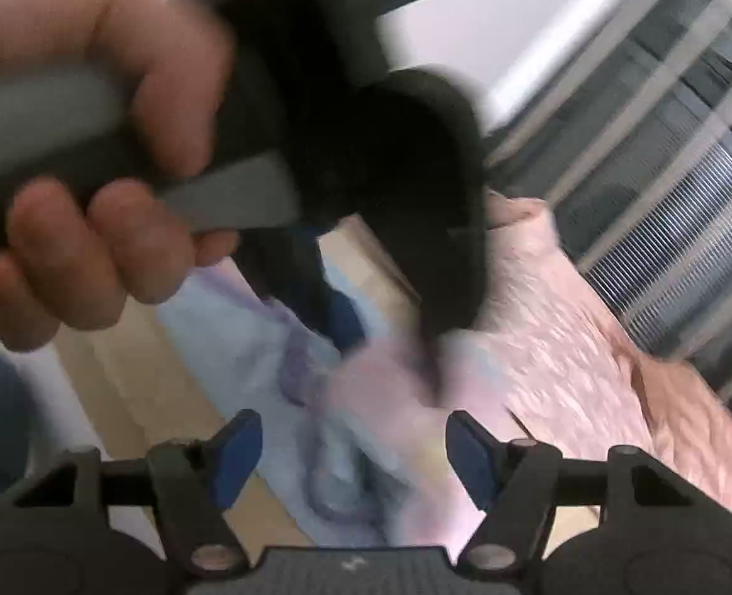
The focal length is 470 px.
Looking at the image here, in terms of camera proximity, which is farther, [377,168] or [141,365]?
[141,365]

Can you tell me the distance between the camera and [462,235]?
12.3 cm

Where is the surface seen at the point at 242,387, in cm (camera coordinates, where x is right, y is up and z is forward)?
(-5.5, -4.0, 20.3)

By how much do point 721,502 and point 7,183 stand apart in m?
0.791

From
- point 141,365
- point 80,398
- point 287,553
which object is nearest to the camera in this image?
point 287,553

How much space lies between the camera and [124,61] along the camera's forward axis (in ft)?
0.281

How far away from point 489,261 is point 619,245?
2.688 ft

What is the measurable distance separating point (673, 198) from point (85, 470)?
0.963 metres

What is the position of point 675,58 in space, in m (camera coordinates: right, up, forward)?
(0.633, 0.490, 0.710)

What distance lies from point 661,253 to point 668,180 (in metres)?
0.142

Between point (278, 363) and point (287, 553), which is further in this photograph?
point (278, 363)

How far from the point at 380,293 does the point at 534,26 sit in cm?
78.5

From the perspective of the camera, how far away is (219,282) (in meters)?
0.245

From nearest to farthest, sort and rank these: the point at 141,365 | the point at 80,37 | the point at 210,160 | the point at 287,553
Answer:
the point at 287,553
the point at 80,37
the point at 210,160
the point at 141,365

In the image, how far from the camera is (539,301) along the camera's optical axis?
0.647 meters

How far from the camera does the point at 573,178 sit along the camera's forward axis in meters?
0.806

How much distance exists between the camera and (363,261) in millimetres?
377

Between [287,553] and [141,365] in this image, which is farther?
[141,365]

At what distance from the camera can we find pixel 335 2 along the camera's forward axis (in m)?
0.099

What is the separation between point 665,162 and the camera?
742 mm

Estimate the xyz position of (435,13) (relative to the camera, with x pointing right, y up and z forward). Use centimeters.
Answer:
(10.5, 42.6, 60.5)

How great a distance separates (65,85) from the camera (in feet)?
0.258

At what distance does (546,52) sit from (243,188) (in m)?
0.979
